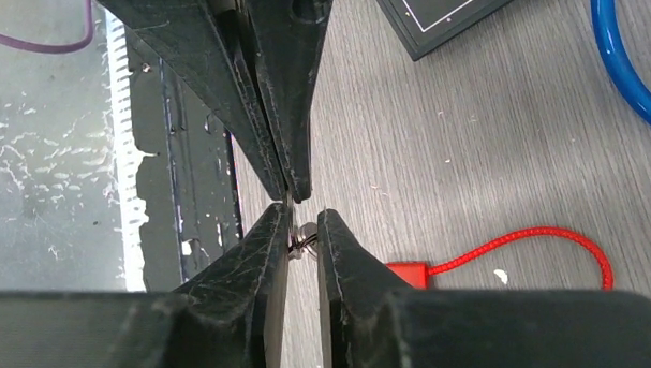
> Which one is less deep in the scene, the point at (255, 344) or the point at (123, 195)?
point at (255, 344)
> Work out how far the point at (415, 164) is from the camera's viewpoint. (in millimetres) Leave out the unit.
334
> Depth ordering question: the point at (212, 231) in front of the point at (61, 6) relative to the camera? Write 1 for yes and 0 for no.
1
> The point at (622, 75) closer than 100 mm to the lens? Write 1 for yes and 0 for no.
0
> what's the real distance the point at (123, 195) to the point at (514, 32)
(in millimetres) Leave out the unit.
362
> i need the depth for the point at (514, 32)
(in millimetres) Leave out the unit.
314
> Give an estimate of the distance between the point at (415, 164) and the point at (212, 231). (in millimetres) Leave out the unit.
181
